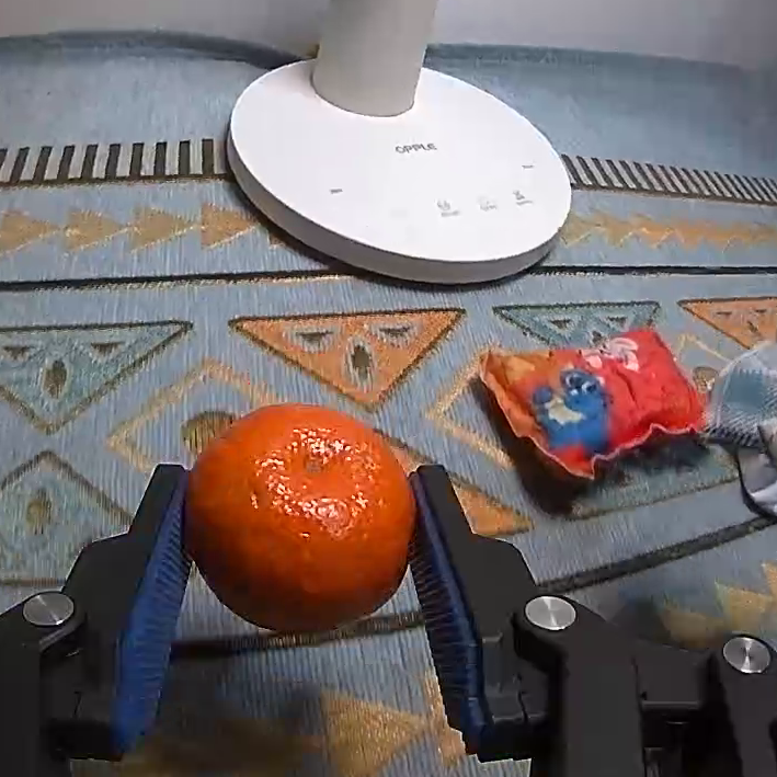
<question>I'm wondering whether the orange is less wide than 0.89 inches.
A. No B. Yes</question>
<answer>A</answer>
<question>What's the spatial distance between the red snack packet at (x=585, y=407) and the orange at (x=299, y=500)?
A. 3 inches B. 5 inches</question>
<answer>B</answer>
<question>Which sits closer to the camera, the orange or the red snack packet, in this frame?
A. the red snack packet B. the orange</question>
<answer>B</answer>
